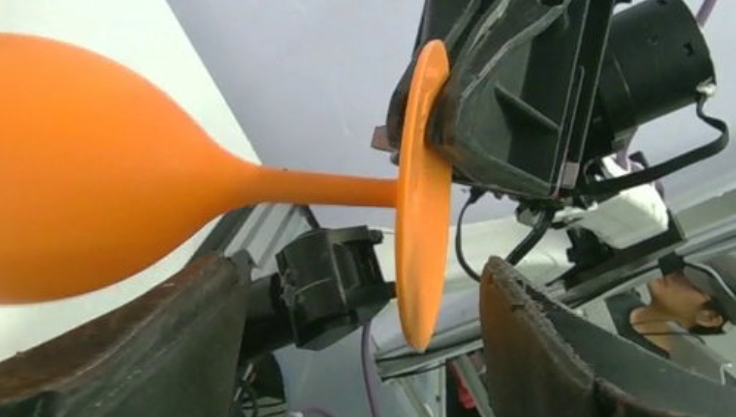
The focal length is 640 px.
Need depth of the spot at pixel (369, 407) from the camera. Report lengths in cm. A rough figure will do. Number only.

80

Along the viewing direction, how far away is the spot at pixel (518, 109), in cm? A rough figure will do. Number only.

21

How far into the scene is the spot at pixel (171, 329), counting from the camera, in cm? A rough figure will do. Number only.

10

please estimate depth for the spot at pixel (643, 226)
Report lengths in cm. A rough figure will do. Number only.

53

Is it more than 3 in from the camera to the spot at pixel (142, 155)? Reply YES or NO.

YES

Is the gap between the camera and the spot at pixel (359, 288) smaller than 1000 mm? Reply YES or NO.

YES

